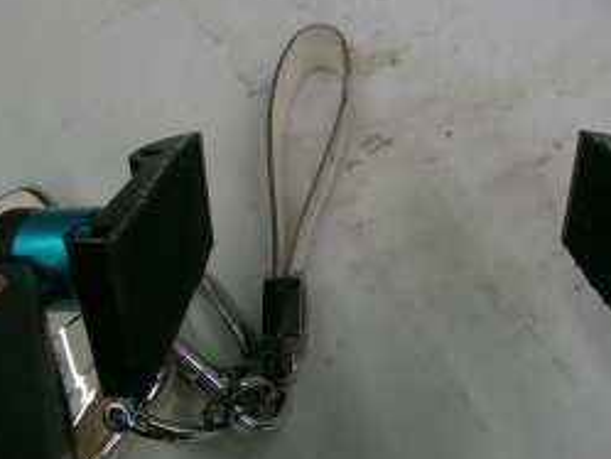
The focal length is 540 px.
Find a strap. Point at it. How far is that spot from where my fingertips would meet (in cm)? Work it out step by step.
Where the fingertips would meet: at (387, 227), depth: about 11.2 cm
Strap: at (315, 52), depth: about 16.3 cm
Ahead = object depth - fingertip depth = 16.3 - 11.2 = 5.1 cm
Right of the fingertips: about -1.8 cm
Down from the fingertips: about -5.0 cm
Distance = sqrt(ahead^2 + right^2 + down^2) = sqrt(5.1^2 + (-1.8)^2 + (-5.0)^2) = 7.4 cm
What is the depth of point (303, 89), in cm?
15.6
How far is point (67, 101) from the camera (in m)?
0.155
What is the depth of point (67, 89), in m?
0.157
